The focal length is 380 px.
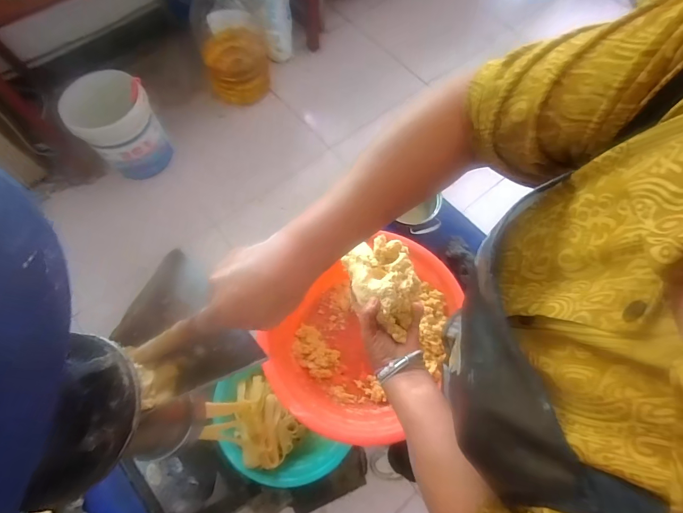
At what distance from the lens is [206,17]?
1516mm

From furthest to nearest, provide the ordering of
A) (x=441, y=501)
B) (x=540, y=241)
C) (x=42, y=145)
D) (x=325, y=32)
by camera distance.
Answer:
(x=325, y=32) > (x=42, y=145) > (x=441, y=501) > (x=540, y=241)

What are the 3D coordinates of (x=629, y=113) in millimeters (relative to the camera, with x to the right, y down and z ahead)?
(179, -89, 239)

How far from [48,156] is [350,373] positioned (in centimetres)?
155.7

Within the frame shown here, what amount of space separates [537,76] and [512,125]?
36mm

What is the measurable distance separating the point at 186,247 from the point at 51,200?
1.965ft

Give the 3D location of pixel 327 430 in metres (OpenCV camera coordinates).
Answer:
(-0.026, 0.322, 0.714)

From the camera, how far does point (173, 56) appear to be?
5.547ft

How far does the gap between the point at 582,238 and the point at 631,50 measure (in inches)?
4.61

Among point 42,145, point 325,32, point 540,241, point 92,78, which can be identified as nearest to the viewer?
point 540,241

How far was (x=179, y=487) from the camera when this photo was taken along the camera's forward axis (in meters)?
0.935

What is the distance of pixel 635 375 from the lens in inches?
7.40

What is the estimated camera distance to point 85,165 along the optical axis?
5.460 ft

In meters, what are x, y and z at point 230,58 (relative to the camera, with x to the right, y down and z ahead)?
(-0.478, -0.854, 1.661)

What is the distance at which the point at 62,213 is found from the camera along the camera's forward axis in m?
1.506

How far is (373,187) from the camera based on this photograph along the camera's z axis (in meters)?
0.333

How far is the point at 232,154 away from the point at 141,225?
20.11 inches

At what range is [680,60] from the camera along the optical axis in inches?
8.44

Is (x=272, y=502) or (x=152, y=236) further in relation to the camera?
(x=152, y=236)

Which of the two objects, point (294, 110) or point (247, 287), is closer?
point (247, 287)

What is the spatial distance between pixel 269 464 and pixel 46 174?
147.3 centimetres

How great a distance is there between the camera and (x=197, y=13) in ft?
4.891

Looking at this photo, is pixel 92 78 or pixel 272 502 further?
pixel 92 78
